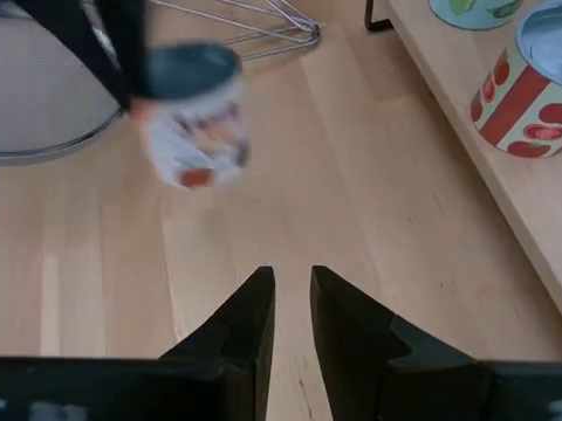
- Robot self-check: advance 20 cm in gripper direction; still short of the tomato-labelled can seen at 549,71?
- No.
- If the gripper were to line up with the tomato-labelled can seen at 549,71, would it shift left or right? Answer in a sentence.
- To bring the tool in line with the tomato-labelled can seen at 549,71, nudge it right.
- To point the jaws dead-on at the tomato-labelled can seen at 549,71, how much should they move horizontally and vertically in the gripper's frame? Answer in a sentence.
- Aligning the claw with the tomato-labelled can seen at 549,71 in the tool frame takes 13.8 cm to the right and 5.9 cm up.
